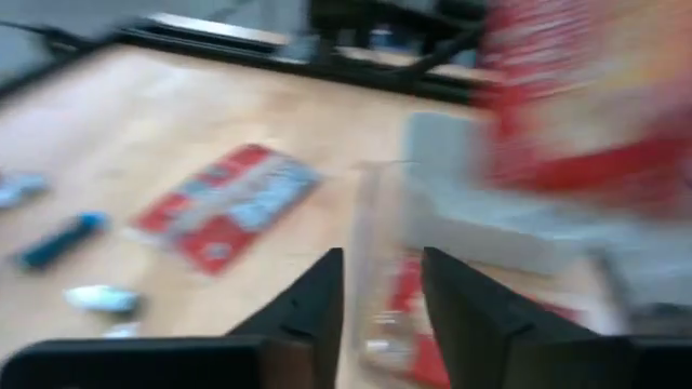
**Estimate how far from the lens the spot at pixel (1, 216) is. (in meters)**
0.317 m

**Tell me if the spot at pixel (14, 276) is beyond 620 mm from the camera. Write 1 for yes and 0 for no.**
0

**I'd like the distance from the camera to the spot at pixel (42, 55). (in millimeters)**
547 mm

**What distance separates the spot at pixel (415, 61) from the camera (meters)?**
0.570 m

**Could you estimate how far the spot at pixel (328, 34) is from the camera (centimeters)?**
57.9 cm

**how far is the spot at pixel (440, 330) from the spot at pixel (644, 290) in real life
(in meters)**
0.318 m

